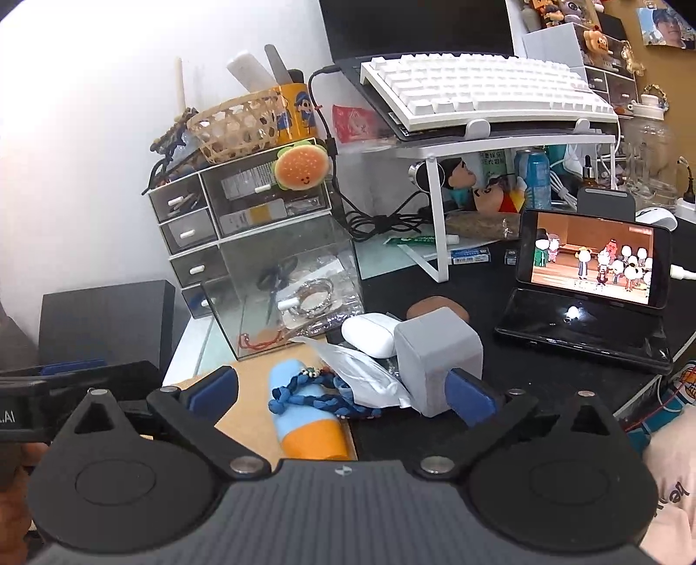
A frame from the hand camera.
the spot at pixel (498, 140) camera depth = 29 cm
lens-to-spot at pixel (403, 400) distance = 19 cm
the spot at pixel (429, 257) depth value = 42 cm
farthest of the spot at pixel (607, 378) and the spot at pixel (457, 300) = the spot at pixel (457, 300)
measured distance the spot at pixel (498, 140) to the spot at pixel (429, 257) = 18 cm
